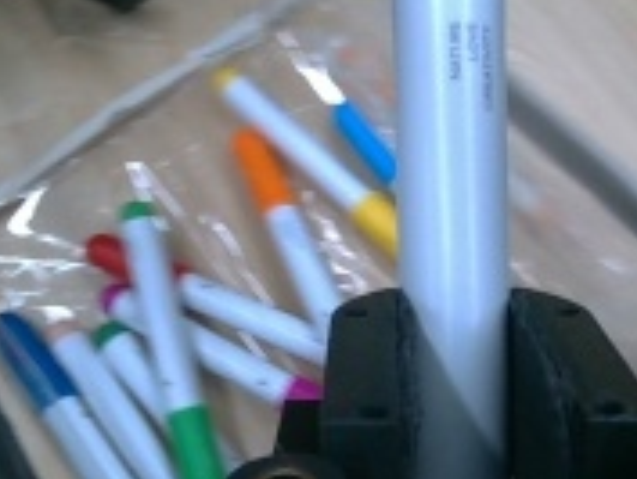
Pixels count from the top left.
How far back from the lens is pixel [620, 109]? A rough figure will do.
~14 inches
I'm wondering how far pixel [52, 181] is from pixel [142, 12]. A rough figure will do.
~4 inches
What's the z-distance of pixel [361, 279] from the camera? A rough figure will do.
~13 inches
